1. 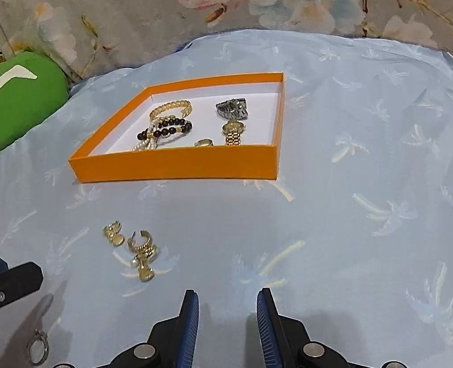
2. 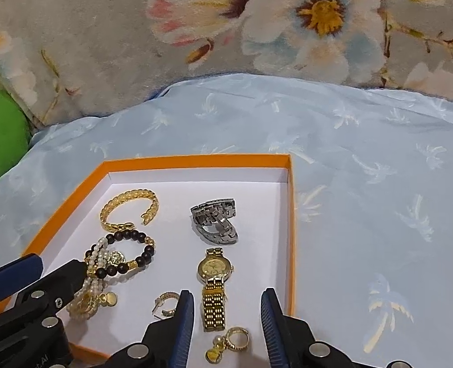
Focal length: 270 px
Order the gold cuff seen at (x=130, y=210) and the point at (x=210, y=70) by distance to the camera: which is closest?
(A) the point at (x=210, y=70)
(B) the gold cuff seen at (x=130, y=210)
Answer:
(B) the gold cuff seen at (x=130, y=210)
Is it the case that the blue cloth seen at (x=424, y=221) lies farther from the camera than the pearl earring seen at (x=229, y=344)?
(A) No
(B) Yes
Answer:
(B) Yes
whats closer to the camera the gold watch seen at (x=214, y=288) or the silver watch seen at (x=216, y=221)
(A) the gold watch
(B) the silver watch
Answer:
(A) the gold watch
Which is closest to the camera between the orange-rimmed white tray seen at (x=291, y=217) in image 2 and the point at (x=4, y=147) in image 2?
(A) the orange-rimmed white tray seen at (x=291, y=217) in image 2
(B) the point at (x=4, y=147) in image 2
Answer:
(A) the orange-rimmed white tray seen at (x=291, y=217) in image 2
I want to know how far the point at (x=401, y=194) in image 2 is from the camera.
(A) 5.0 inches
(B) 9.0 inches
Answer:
(B) 9.0 inches
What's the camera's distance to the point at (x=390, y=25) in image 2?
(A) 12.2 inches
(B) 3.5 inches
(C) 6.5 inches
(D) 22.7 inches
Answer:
(A) 12.2 inches
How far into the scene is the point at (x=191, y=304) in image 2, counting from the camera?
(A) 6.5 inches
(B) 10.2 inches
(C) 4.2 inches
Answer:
(C) 4.2 inches
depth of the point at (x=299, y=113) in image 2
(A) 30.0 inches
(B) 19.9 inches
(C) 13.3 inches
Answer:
(C) 13.3 inches
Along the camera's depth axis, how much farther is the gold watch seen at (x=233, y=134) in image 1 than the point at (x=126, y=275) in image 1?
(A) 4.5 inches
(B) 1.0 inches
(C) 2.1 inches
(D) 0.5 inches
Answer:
(A) 4.5 inches
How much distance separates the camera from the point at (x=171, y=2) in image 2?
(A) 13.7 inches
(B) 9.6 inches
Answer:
(A) 13.7 inches
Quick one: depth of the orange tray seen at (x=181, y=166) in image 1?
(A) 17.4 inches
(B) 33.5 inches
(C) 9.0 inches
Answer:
(C) 9.0 inches
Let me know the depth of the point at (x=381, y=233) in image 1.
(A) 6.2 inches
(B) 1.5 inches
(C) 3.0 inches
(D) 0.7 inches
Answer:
(A) 6.2 inches
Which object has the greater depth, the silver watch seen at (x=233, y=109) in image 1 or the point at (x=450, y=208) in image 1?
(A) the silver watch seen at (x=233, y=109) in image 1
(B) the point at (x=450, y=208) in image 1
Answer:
(A) the silver watch seen at (x=233, y=109) in image 1
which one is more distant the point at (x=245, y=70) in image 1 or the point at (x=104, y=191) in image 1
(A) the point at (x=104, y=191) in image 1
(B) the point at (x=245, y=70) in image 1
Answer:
(B) the point at (x=245, y=70) in image 1
